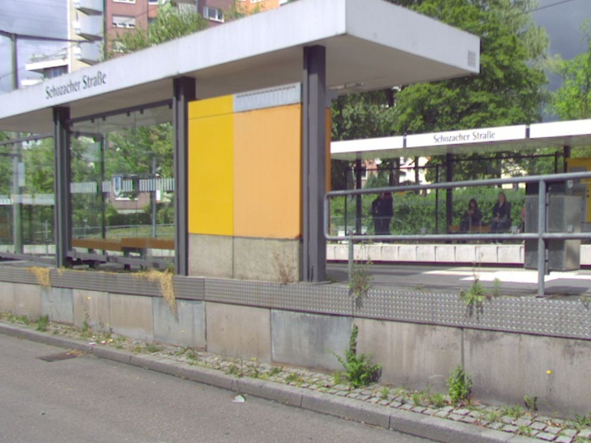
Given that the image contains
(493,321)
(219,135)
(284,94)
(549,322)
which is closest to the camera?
(549,322)

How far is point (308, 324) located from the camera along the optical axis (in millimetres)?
6213

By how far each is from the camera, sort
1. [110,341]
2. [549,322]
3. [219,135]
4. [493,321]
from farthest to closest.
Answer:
[110,341], [219,135], [493,321], [549,322]

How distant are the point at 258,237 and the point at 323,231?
872 mm

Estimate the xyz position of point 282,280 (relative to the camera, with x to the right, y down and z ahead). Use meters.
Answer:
(-0.13, 0.59, 6.57)

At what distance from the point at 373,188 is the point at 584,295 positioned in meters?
2.12

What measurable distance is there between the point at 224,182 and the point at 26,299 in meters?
5.98

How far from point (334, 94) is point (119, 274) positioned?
4.30 metres

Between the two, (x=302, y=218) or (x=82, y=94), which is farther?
(x=82, y=94)

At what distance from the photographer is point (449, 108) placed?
34272mm

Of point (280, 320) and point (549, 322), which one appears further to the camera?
point (280, 320)

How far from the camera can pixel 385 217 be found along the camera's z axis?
18.8m

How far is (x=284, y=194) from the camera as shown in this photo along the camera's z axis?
653 cm

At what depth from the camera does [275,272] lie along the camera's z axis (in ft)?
21.9

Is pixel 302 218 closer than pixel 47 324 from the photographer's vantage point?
Yes

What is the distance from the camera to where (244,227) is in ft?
23.1

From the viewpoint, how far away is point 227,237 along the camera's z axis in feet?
23.8

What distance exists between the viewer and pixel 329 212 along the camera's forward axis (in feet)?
20.3

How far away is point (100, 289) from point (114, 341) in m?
1.07

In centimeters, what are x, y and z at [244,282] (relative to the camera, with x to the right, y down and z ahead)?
(-54, 65, 700)

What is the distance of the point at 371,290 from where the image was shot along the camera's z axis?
560 cm

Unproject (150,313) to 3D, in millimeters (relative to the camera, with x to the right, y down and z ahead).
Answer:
(-1875, 1165, 8481)

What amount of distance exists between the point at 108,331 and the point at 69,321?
50.5 inches
